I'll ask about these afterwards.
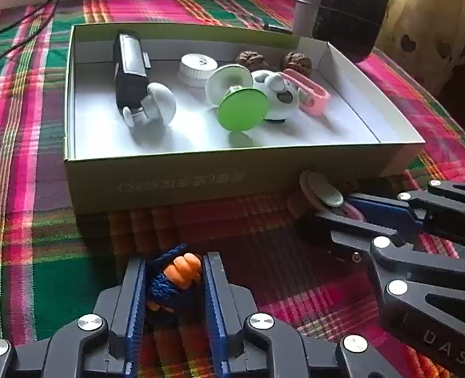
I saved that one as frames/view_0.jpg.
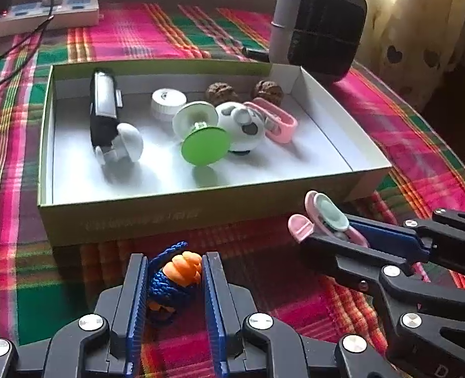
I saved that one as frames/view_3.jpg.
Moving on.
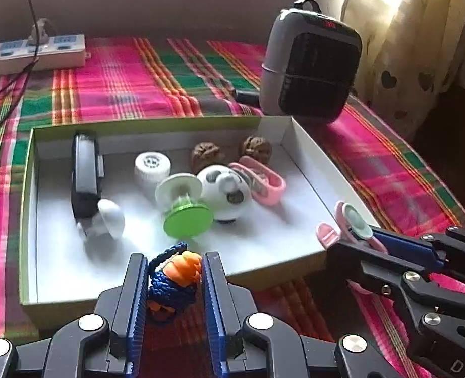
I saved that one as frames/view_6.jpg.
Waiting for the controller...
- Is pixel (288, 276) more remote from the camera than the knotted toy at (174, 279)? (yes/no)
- Yes
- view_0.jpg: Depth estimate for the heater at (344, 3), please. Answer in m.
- 0.287 metres
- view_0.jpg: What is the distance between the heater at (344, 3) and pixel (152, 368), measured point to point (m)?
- 0.366 metres
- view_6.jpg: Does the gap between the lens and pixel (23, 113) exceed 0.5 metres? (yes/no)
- No
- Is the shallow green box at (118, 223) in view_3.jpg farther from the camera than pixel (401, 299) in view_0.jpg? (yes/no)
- Yes
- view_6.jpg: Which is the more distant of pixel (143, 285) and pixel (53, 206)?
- Pixel (53, 206)
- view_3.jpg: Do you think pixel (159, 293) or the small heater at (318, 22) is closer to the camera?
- Pixel (159, 293)
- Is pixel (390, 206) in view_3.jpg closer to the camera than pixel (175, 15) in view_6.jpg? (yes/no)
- Yes
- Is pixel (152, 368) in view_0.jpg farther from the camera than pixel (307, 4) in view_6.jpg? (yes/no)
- No
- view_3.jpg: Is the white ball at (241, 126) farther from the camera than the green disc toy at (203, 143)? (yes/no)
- Yes
